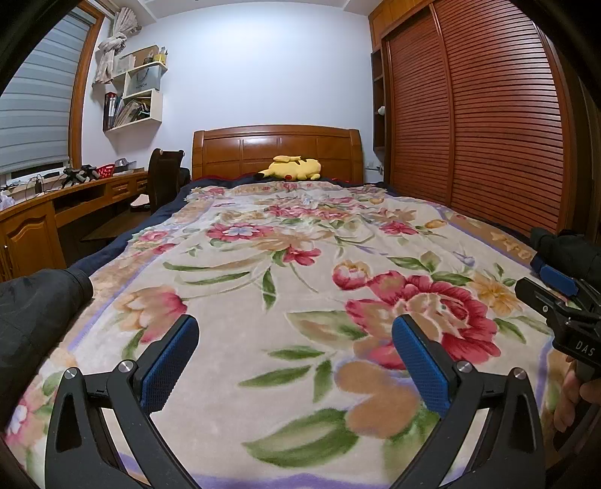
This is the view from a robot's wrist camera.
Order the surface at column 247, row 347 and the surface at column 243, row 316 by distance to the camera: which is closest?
the surface at column 247, row 347
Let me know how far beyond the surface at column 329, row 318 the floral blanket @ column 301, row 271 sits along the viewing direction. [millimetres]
130 mm
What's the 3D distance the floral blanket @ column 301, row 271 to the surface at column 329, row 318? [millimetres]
147 mm
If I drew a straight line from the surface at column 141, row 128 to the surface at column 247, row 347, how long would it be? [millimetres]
2275 mm
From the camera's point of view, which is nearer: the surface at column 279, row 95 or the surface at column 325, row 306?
the surface at column 325, row 306
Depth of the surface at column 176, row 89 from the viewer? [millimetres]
1496 mm
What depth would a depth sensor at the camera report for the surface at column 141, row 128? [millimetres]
1562 mm
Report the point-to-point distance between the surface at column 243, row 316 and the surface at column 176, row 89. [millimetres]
2201 mm
